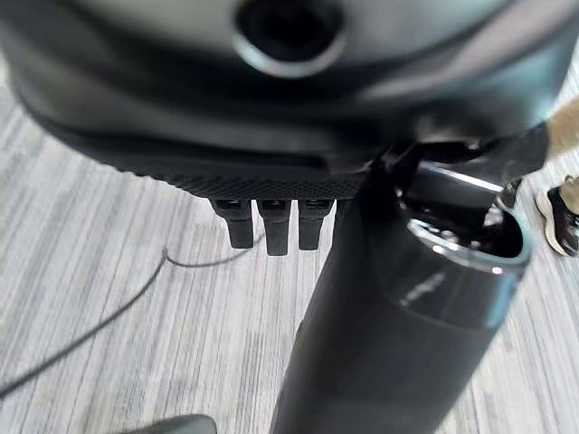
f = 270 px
The camera is separated from the point at column 303, row 345 by 90 mm.
The camera sees the point at column 412, row 347 at a depth of 65 mm.
The z-distance from the camera to the point at column 201, row 283 is 684 mm.
The point at column 246, row 278 has a depth from the camera of 706 mm.
The point at column 278, row 172 lies at roughly 66 mm from the camera.
Going straight from the point at column 427, row 306 to the point at column 231, row 341 covers 660 mm.
In the real scene, the point at column 303, row 345 and the point at column 246, row 278 are separated by 640 mm, point to point.
Comparing the point at column 427, row 306 and the point at column 231, row 341, the more distant object is the point at column 231, row 341.
